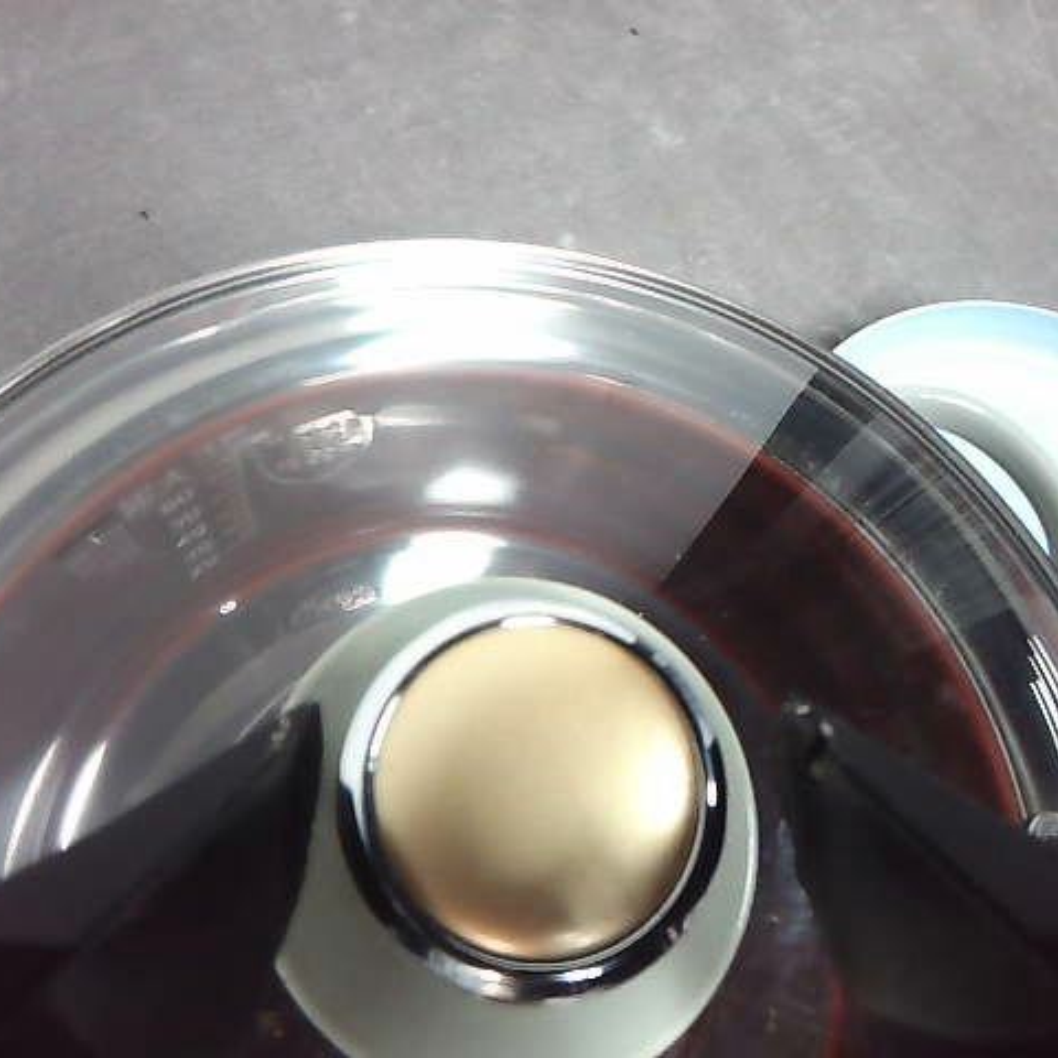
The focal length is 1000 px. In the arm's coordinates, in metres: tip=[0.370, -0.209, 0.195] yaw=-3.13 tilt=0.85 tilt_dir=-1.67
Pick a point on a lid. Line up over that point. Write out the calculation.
Lid: at (305, 472)
Spot straight below the gripper: (549, 733)
Error right in the image: about -0.046 m
Error up in the image: about 0.077 m
Image right, in the arm's axes = (cos(yaw), sin(yaw)) = (cos(-3.13), sin(-3.13)) = (-1.000, -0.012)
Image up, in the arm's axes = (-sin(yaw), cos(yaw)) = (0.012, -1.000)
Move = error right * image right + error up * image up = -0.046 * (-1.000, -0.012) + 0.077 * (0.012, -1.000) = (0.047, -0.076) m
Target = tip + move = (0.370, -0.209) + (0.047, -0.076) = (0.417, -0.285) m
Distance to move = sqrt(0.047^2 + (-0.076)^2) = 0.089 m
Already lined up (within 0.02 m)? 0.089 >= 0.02, so no
